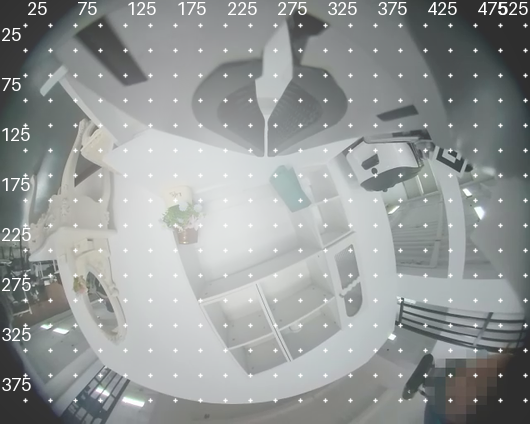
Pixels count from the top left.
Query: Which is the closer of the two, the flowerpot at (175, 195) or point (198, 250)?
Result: The flowerpot at (175, 195)
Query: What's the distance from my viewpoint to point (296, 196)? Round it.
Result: 63 cm
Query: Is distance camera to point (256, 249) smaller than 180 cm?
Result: Yep
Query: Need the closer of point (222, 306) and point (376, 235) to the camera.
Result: Point (222, 306)
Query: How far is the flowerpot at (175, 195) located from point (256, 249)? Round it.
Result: 56 cm
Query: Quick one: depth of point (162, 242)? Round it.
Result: 66 cm
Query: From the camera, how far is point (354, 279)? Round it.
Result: 66 cm
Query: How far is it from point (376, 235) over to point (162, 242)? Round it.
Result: 196 cm
